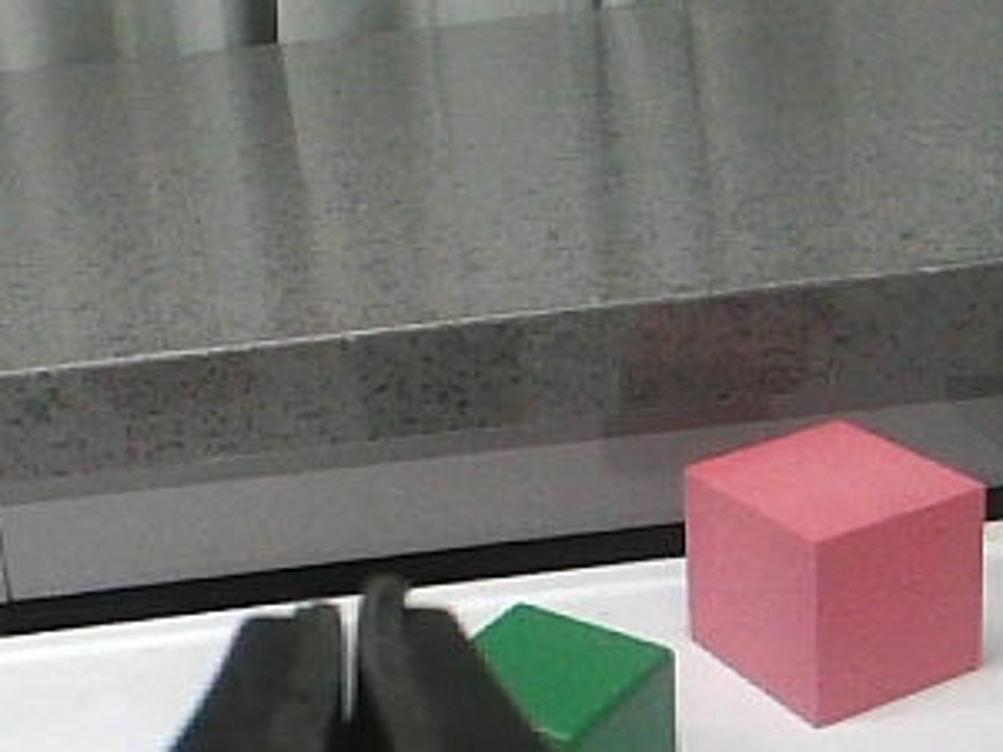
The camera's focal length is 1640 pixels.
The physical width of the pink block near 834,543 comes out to 8.2cm.
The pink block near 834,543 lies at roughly 44.9cm from the camera.
